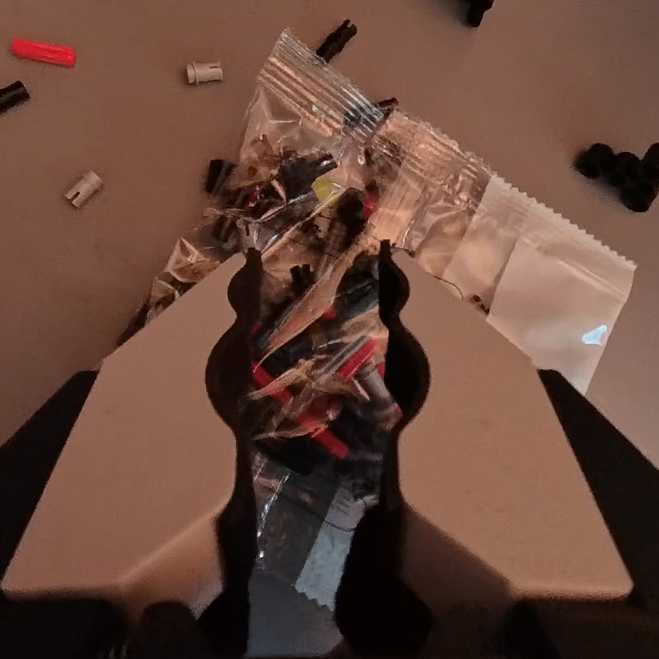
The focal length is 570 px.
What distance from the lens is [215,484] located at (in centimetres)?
7.4

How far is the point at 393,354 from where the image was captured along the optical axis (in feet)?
0.359

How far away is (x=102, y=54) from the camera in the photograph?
162 millimetres

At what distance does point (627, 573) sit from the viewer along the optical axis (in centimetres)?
6.6

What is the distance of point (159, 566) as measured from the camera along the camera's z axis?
65mm

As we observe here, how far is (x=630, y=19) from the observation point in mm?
191

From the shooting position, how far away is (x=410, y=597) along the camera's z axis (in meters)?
0.155

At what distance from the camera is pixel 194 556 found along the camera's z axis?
0.225 ft

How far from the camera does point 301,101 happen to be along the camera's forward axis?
0.538 feet

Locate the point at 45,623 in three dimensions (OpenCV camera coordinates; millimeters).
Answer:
(-29, 30, 60)
